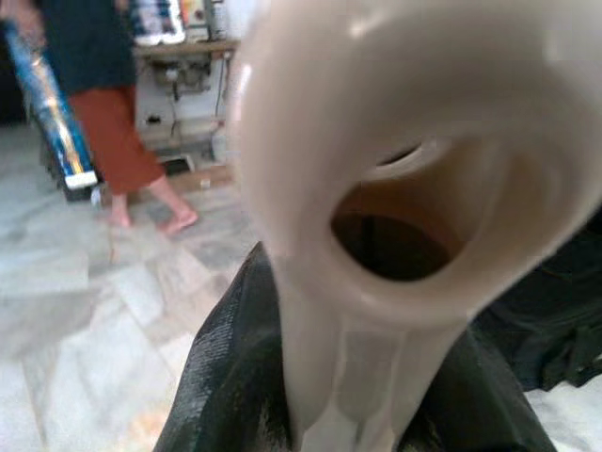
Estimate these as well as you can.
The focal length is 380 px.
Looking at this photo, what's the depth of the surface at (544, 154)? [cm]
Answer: Maybe 5.0cm.
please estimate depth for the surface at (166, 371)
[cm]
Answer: About 97.0cm.
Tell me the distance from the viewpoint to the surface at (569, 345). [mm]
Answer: Close to 824mm.
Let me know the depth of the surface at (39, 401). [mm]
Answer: I'd say 905mm.
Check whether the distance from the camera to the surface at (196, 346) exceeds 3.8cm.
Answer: yep
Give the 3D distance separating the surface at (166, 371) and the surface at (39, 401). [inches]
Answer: I get 11.1in.
